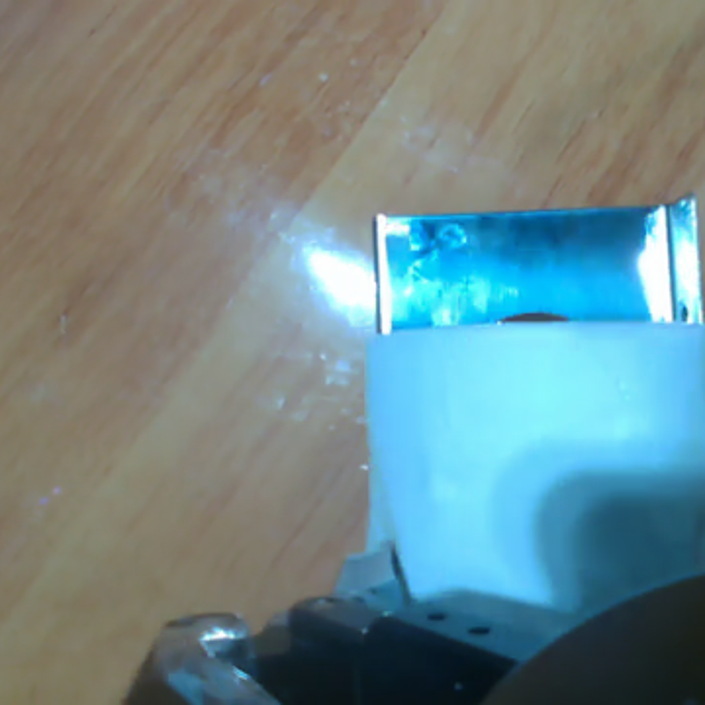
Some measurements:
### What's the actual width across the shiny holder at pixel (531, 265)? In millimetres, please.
32 millimetres

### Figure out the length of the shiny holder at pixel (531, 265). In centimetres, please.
10.4 centimetres

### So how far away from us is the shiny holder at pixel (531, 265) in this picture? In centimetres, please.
28.9 centimetres

